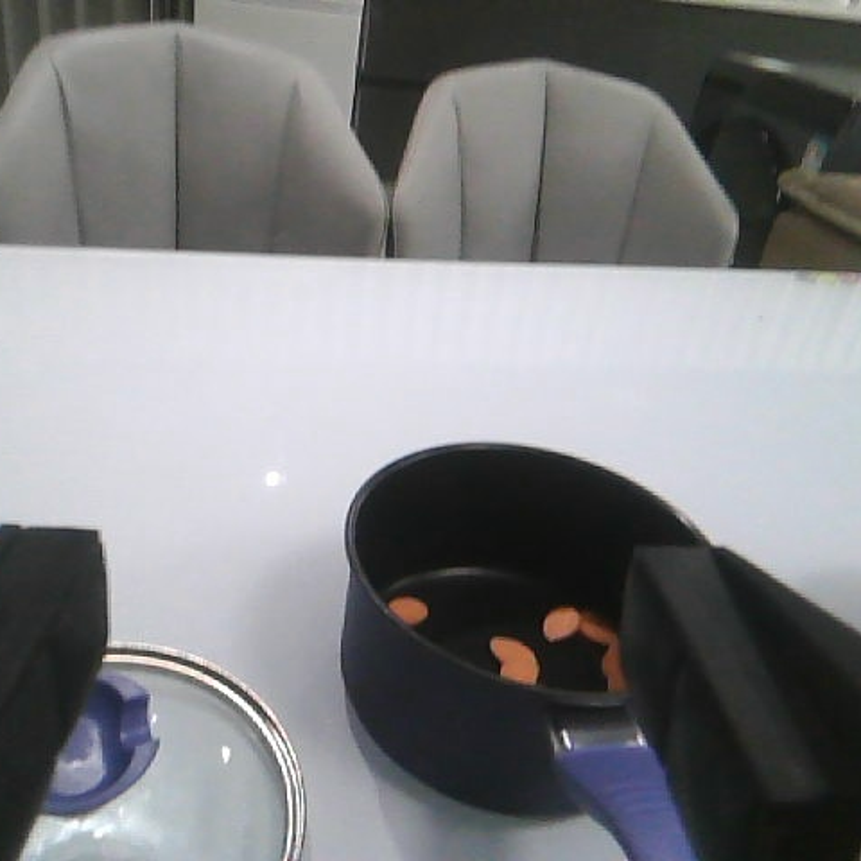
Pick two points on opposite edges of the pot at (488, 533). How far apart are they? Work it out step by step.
Actual span ≈ 16.9 cm
Opposite edges: (514, 813), (529, 450)
Span in pixels = sqrt((529 - 514)^2 + (813 - 450)^2) = 363 px
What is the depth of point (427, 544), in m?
0.464
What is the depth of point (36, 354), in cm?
66.0
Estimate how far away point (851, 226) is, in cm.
168.0
